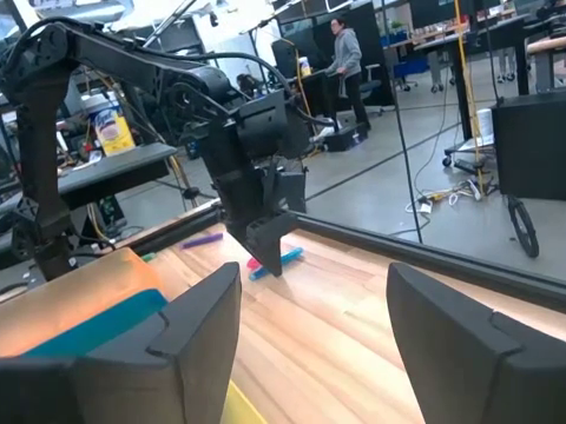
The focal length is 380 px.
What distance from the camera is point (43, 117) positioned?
537mm

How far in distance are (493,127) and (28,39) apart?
7.314 feet

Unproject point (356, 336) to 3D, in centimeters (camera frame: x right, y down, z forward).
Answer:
(7.1, 11.9, 36.5)

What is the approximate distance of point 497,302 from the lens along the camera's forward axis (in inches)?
13.90

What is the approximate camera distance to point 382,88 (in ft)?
14.801

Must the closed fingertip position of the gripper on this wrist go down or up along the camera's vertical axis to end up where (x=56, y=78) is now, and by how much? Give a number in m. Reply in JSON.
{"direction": "up", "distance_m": 0.202}

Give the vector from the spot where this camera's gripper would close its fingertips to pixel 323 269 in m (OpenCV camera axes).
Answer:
(0.043, 0.056, 0.393)

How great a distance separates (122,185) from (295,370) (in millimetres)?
792

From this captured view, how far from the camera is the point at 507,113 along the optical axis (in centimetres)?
203.4

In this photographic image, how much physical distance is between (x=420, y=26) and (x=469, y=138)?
1547 millimetres

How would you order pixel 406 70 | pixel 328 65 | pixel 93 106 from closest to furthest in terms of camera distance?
pixel 93 106
pixel 328 65
pixel 406 70

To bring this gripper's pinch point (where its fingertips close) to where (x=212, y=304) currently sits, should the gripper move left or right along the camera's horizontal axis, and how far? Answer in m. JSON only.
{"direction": "left", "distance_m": 0.024}

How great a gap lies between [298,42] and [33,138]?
437.3 centimetres

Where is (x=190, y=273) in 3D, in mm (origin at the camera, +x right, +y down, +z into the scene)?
(-149, 99, 609)

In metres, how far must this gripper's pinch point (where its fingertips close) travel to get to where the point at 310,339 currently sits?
0.293

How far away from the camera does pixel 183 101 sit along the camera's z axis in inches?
16.73

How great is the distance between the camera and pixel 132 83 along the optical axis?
453 millimetres

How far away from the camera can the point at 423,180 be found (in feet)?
9.215

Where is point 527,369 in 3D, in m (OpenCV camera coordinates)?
(0.036, 0.023, 0.055)

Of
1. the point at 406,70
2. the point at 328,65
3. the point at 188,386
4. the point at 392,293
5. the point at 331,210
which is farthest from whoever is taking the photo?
the point at 406,70

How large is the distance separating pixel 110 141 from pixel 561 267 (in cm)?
179.1

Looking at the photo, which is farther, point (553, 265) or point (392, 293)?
point (553, 265)

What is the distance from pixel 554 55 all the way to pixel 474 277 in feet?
8.179

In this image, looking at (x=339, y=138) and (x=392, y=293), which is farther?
(x=339, y=138)

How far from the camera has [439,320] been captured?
0.078 meters

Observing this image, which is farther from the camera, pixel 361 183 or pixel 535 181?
pixel 361 183

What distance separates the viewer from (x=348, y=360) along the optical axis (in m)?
0.338
